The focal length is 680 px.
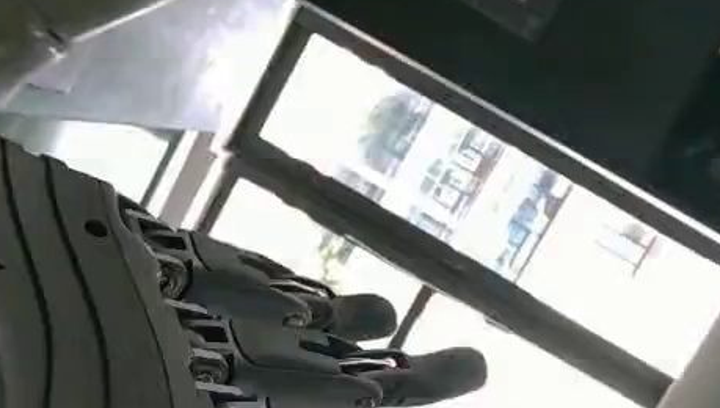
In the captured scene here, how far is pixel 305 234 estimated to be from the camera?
306.2 cm

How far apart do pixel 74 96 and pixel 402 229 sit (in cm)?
240.4

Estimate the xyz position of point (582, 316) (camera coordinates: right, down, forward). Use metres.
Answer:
(0.965, 0.486, 2.837)

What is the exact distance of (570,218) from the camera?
2.82 m

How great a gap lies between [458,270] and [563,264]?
0.46 meters

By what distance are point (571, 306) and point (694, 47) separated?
2557 mm

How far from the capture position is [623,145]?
17.99 inches

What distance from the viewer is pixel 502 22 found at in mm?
470

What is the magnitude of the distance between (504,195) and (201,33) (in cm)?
223.2

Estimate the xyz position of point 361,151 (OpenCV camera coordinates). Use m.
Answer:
(0.017, -0.229, 2.990)

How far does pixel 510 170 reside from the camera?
2.86 m

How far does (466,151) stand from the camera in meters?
2.90

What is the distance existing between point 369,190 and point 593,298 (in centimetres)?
108.1

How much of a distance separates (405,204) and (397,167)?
167 mm

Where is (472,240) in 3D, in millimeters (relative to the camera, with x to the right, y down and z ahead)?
(497, 160, 2921)

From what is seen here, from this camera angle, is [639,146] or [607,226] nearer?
[639,146]

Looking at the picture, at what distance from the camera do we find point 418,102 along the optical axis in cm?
292.3

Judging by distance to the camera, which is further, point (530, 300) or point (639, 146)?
point (530, 300)

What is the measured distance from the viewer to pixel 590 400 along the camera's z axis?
2841mm

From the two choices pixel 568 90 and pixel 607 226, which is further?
pixel 607 226

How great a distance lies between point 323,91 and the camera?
9.846ft
